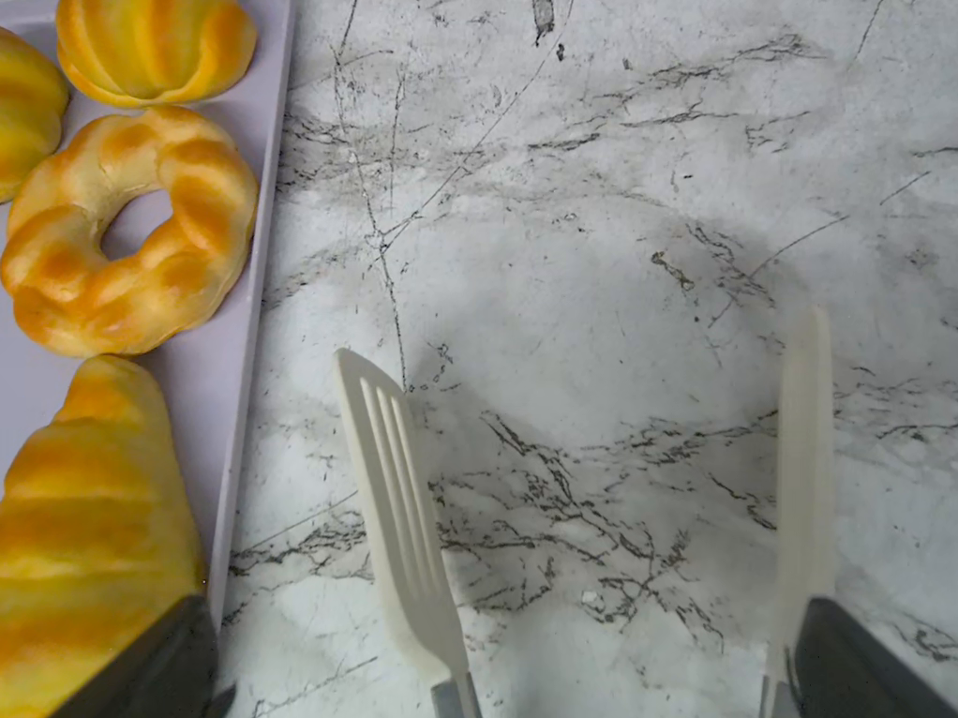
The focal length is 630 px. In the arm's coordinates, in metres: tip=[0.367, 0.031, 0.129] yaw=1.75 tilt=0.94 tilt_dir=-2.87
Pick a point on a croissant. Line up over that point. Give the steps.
Croissant: at (82, 560)
Spot straight below the gripper: (562, 634)
Error right in the image ≈ -0.136 m
Error up in the image ≈ 0.018 m
Image right, in the arm's axes = (cos(yaw), sin(yaw)) = (cos(1.75), sin(1.75)) = (-0.178, 0.984)
Image up, in the arm's axes = (-sin(yaw), cos(yaw)) = (-0.984, -0.178)
Move = error right * image right + error up * image up = -0.136 * (-0.178, 0.984) + 0.018 * (-0.984, -0.178) = (0.006, -0.137) m
Goal = tip + move = (0.367, 0.031) + (0.006, -0.137) = (0.373, -0.106) m
Length of the move = sqrt(0.006^2 + (-0.137)^2) = 0.137 m
Already lined up (within 0.02 m)? 0.137 >= 0.02, so no
